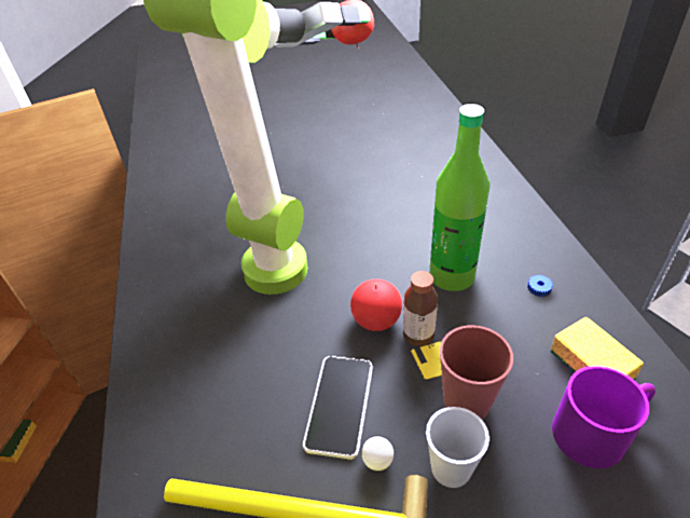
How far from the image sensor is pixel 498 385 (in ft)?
2.101

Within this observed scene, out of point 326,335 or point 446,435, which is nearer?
point 446,435

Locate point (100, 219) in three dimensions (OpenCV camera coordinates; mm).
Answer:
(-609, -98, 1350)

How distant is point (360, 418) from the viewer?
71.3 centimetres

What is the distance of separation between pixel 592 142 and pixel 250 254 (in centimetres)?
217.2

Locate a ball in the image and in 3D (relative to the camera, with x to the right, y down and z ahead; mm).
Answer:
(377, 453), at (39, 232, 647)

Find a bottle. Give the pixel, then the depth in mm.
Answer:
[419, 310], 747 mm

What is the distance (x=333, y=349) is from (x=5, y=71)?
0.910m

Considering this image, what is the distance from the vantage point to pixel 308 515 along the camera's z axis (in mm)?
612

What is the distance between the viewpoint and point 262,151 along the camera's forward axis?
730mm

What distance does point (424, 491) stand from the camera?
2.052 feet

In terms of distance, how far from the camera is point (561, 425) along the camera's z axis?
2.169 ft

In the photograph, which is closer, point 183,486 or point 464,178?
point 183,486

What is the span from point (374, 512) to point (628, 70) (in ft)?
7.882

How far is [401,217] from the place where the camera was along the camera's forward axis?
3.347 feet

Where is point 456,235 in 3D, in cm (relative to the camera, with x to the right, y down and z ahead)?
(16.4, -3.4, 79.7)

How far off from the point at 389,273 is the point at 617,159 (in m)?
1.976

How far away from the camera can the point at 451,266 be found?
84.1 centimetres

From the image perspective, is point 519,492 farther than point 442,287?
No

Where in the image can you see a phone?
(339, 408)

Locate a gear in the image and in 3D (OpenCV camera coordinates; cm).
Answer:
(539, 286), at (30.9, 4.4, 85.9)
